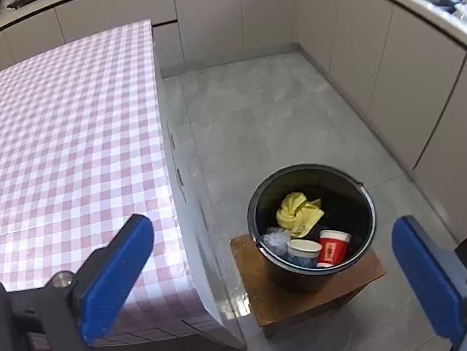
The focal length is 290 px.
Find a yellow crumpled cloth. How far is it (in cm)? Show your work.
Position in the image: (296, 209)
Edges: (282, 200), (313, 226)
Size in pixels = sqrt((313 - 282)^2 + (226 - 200)^2) = 40 px
True size: about 9.1 cm
Distance from the camera = focal length * true size / size in pixels = 290 * 9.1 / 40 = 66.0 cm
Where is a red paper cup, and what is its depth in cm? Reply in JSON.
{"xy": [332, 248], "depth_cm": 57.4}
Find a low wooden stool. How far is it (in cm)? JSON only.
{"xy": [307, 298], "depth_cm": 62.4}
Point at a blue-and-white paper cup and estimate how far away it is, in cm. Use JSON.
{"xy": [303, 250], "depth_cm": 55.4}
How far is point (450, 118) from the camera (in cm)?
102.6
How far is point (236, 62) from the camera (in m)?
2.17
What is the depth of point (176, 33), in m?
1.82
